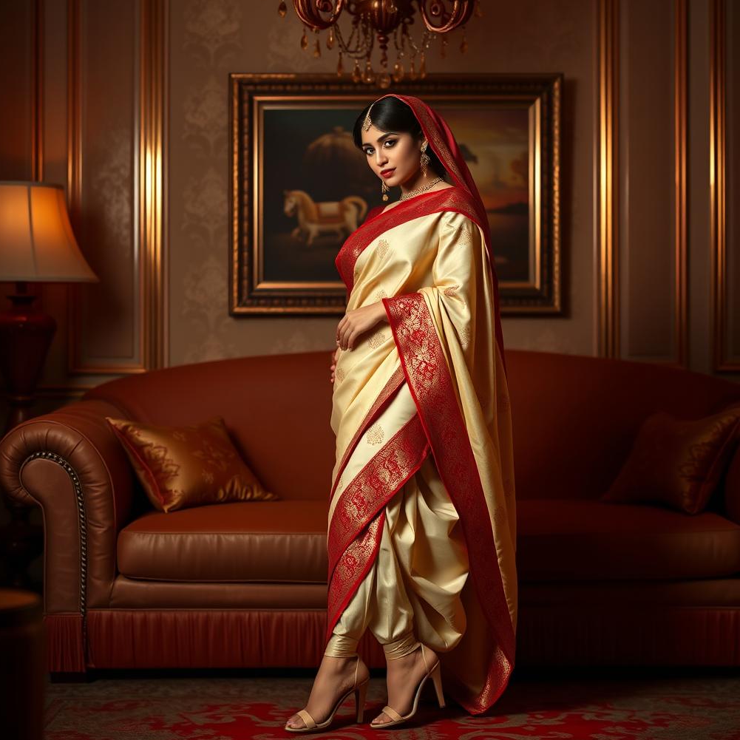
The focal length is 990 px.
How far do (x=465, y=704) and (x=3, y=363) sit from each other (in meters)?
2.33

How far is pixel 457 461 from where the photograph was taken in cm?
252

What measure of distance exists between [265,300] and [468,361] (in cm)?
185

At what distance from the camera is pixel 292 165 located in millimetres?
4221

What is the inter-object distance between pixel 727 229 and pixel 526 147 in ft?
3.05

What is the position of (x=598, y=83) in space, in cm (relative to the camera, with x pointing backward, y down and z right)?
(-421, -122, 97)

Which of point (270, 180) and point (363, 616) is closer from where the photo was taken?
point (363, 616)

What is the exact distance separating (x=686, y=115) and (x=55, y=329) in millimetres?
2773

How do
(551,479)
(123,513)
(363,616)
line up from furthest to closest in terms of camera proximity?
(551,479) → (123,513) → (363,616)

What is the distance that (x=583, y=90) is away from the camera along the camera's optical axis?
13.8 ft

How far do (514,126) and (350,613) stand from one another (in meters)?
2.49

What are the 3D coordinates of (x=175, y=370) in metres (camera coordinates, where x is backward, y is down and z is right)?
(-4.05, 0.00, -0.80)

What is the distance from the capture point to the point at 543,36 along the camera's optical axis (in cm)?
422

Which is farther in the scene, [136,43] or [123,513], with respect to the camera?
[136,43]

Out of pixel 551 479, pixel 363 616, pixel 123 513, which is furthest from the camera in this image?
pixel 551 479

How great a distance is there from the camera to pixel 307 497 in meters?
3.80

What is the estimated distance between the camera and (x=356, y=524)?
8.12ft

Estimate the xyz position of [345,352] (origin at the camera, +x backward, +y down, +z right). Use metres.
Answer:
(-2.65, -0.05, -0.07)

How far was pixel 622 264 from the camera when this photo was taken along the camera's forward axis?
4237 millimetres

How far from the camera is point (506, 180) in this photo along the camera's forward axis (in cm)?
421

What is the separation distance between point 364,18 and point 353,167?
0.76 meters

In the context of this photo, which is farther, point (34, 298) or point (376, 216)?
point (34, 298)

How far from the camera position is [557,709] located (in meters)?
2.74
